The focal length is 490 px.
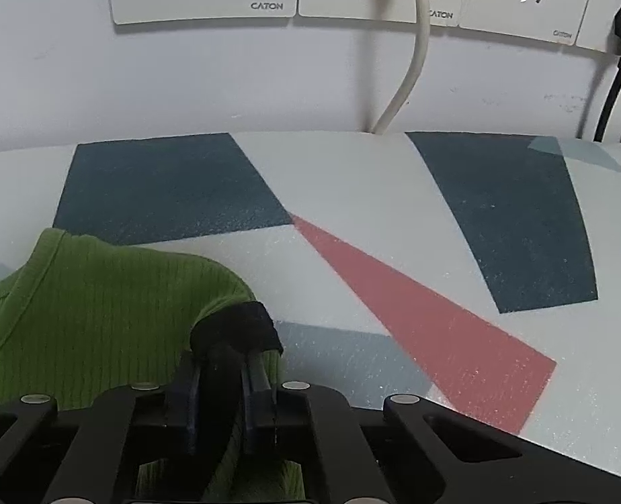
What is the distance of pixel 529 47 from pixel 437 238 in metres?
0.142

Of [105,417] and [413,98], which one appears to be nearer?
[105,417]

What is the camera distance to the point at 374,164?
0.264 meters

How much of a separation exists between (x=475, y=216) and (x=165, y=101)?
0.171 metres

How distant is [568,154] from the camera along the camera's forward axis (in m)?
0.301

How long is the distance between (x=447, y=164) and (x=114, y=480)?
249 mm

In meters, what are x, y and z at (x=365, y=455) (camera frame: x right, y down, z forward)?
(0.009, 0.031, 0.074)

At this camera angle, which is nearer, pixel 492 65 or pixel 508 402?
pixel 508 402

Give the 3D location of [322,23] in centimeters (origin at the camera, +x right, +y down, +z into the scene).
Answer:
(1.0, -11.4, 23.8)

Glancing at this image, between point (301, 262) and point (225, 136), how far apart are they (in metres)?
0.091

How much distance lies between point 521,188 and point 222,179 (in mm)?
165

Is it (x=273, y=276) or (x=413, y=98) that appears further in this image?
(x=413, y=98)

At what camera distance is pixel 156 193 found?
0.763 feet

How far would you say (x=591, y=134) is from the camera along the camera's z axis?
0.332m

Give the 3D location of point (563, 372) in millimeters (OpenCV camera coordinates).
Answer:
(111, 50, 197)

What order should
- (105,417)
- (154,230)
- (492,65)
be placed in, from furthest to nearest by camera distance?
(492,65) → (154,230) → (105,417)

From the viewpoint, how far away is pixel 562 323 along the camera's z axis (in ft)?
0.699

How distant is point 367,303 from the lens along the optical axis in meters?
0.208

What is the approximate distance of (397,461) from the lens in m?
0.082

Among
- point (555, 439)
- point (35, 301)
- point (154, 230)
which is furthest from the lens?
point (154, 230)

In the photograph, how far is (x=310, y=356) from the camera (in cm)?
18.9

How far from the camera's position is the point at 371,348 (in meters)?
0.194

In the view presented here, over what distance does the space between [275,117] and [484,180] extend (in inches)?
4.78
